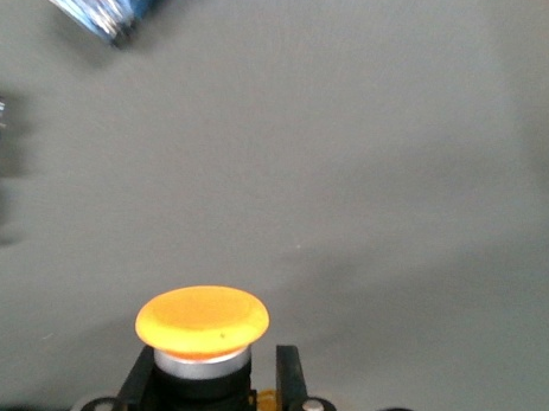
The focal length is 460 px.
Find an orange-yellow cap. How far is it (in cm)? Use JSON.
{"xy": [198, 321], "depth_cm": 13.2}
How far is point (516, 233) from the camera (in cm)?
24.5
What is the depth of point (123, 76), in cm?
21.8
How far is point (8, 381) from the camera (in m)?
0.25
